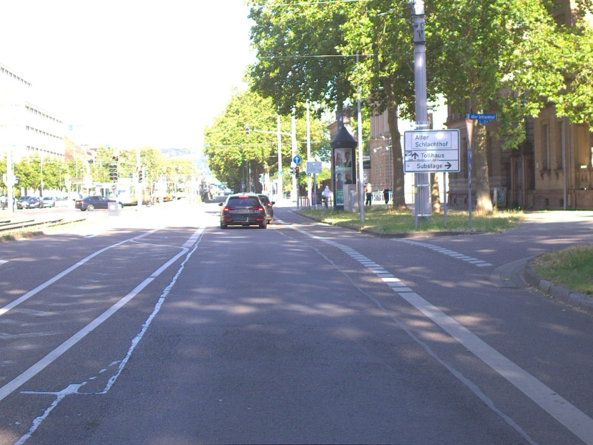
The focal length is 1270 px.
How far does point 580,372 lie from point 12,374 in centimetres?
479

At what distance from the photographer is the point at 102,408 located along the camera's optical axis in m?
8.92

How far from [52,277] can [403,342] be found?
9.41 m

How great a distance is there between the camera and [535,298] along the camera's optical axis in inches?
667

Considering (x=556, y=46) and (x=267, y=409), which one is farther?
(x=556, y=46)

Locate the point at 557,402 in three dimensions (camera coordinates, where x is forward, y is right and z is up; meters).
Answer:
(9.51, 1.95, -1.33)

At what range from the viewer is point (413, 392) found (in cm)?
984

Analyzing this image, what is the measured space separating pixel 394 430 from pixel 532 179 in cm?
5690

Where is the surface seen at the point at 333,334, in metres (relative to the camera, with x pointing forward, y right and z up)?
(13.17, 0.38, -1.15)

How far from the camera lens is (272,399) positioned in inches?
370

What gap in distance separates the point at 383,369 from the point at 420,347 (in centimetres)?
148

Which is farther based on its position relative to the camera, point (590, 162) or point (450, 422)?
point (590, 162)

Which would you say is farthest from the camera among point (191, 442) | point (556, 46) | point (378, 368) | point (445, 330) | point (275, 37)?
point (275, 37)

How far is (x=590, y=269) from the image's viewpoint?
18653 mm

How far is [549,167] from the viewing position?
2344 inches

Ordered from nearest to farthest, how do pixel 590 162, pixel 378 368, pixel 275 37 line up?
pixel 378 368, pixel 590 162, pixel 275 37

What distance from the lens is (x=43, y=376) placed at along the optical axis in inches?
407

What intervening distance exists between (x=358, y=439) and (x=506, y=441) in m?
0.95

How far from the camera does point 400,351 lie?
478 inches

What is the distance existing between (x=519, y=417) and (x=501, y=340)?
4131 millimetres

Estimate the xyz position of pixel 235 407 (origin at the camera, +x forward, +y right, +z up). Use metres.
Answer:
(8.97, -0.43, -1.30)

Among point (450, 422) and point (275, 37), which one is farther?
point (275, 37)

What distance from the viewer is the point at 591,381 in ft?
34.1
